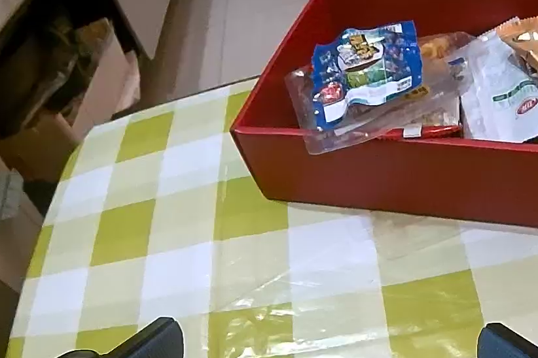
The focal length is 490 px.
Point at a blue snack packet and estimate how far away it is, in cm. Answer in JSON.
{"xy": [368, 67], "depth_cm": 26.7}
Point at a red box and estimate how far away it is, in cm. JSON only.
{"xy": [532, 185], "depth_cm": 25.6}
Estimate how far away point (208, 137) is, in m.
0.404
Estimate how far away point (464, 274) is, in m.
0.281
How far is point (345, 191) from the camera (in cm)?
31.1
